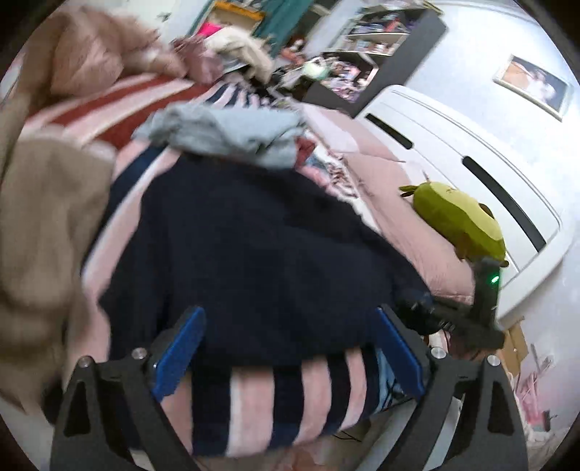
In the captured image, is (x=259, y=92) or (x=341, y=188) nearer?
(x=341, y=188)

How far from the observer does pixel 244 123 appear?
327mm

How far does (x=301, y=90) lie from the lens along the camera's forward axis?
4.369ft

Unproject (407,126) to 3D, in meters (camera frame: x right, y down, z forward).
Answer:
(0.675, -0.675, 1.005)

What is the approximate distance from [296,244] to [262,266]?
0.180ft

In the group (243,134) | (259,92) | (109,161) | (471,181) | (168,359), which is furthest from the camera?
(259,92)

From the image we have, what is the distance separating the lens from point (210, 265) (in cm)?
19.9

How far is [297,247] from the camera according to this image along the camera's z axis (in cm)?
25.7

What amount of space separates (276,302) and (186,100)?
0.679 meters

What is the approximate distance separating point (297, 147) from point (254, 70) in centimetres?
162.5

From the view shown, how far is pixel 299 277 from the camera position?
235 mm

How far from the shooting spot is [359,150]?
35.04 inches

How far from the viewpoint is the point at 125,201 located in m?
0.205

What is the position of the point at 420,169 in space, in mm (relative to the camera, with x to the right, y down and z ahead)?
(618, -355, 869)

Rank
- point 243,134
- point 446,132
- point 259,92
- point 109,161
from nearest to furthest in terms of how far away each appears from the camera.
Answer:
1. point 109,161
2. point 243,134
3. point 446,132
4. point 259,92

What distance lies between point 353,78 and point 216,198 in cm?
217.1

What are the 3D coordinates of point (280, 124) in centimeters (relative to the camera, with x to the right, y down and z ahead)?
(-1.6, -20.2, 33.6)

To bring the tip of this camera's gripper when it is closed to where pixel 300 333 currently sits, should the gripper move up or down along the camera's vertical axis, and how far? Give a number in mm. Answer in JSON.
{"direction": "down", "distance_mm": 52}

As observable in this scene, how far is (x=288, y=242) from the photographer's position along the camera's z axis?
25.5cm

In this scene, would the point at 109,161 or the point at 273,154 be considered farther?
the point at 273,154

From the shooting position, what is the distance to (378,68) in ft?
3.734

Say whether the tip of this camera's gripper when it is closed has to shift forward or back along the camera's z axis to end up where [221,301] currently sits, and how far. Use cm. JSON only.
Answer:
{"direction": "forward", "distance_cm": 5.3}

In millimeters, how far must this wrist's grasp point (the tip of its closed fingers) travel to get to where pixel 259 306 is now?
77

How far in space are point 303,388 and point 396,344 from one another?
13.5cm

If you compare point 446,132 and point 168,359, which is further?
point 446,132

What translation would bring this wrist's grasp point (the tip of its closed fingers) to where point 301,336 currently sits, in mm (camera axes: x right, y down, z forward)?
(13, 55, 74)

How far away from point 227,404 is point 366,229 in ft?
1.213
